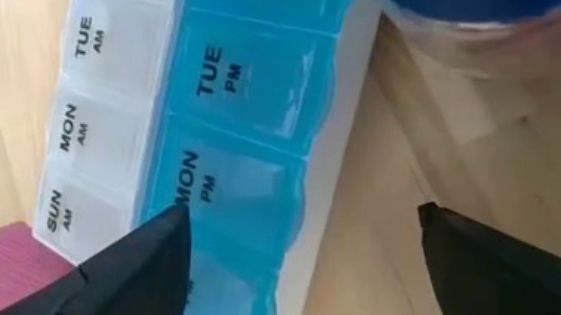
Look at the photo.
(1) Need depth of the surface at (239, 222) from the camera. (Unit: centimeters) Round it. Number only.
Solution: 11
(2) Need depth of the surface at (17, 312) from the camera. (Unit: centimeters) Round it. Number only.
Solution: 6
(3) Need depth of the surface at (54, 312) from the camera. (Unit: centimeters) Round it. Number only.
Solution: 6
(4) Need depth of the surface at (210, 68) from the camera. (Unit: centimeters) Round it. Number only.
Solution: 11
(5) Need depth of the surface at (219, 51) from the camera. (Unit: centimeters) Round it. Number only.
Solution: 11
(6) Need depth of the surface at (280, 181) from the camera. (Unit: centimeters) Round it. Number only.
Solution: 11
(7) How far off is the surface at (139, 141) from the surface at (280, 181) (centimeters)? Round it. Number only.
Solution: 4
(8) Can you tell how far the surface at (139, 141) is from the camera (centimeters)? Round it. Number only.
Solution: 13
